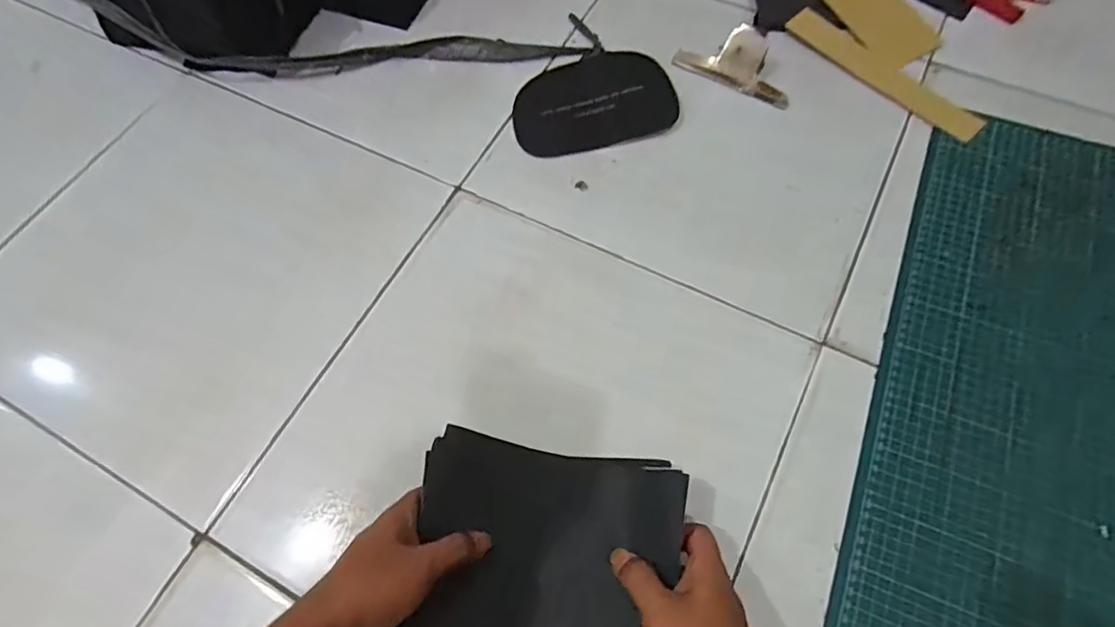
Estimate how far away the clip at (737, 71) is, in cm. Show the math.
Edge pixels: (672, 56), (788, 105)
Actual size ≈ 14.3 cm
Size in the image = √((788 − 672)² + (105 − 56)²) = 126 px
Focal length ≈ 580 px
Distance = focal length × actual size ÷ size in the image = 580 × 14.3 ÷ 126 = 65.8 cm
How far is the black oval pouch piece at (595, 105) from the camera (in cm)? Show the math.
Edge pixels: (512, 122), (672, 84)
Actual size ≈ 18.9 cm
Size in the image = √((672 − 512)² + (122 − 84)²) = 164 px
Distance = focal length × actual size ÷ size in the image = 580 × 18.9 ÷ 164 = 66.8 cm
